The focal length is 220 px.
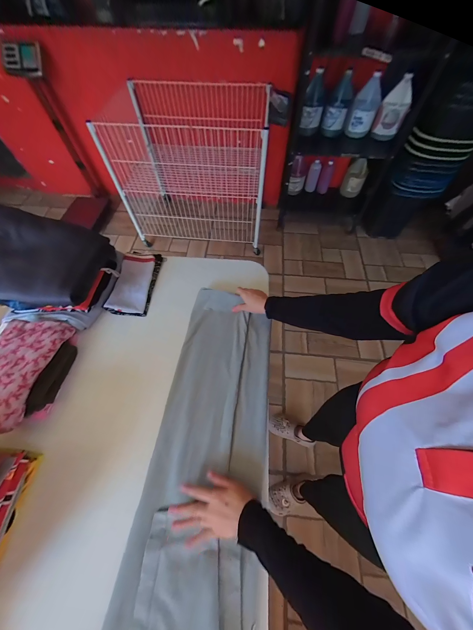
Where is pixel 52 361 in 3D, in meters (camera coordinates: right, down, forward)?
(-0.426, 0.107, 0.511)

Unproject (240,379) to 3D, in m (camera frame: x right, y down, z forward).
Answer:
(0.010, 0.158, 0.543)

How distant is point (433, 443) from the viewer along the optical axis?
0.184m

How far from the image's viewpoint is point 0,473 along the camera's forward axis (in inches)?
14.72

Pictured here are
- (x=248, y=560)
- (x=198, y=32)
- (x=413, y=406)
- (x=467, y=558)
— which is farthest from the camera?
(x=198, y=32)

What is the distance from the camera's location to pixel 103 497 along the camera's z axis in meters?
0.519

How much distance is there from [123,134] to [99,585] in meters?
1.593

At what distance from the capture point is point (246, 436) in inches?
19.90

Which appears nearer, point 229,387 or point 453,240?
point 229,387

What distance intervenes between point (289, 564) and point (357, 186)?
216.5 cm

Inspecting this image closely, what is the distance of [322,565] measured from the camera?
0.317m

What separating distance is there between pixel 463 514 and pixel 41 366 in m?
0.682

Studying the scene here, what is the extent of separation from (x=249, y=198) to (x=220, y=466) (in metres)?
1.375

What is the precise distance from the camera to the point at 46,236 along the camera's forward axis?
549mm

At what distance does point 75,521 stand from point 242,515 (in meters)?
0.380

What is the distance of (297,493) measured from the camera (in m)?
0.955

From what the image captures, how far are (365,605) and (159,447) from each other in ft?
1.242

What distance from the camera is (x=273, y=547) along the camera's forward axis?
343mm

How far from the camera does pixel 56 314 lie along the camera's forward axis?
0.571 meters

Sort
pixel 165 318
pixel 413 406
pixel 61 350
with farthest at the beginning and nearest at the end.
pixel 165 318
pixel 61 350
pixel 413 406

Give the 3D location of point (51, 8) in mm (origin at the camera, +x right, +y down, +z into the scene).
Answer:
(-1078, -1784, 1288)

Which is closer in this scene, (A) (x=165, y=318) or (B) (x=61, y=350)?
(B) (x=61, y=350)

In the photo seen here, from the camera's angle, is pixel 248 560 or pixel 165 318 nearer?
pixel 248 560
